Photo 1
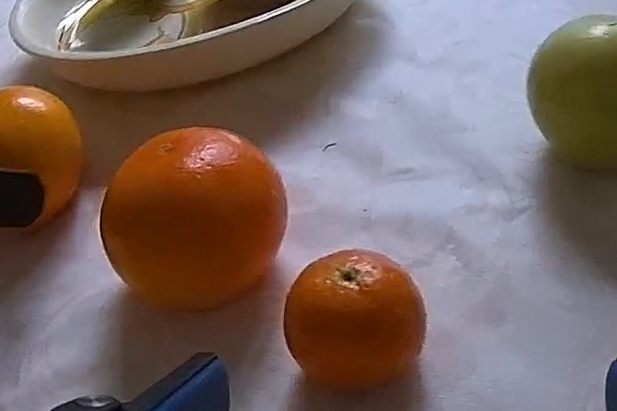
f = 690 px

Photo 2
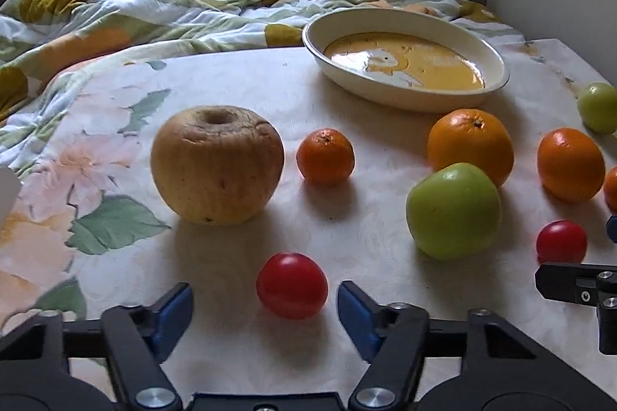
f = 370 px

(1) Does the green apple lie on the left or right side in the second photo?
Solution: Right.
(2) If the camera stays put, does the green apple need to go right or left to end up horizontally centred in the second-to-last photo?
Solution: Left.
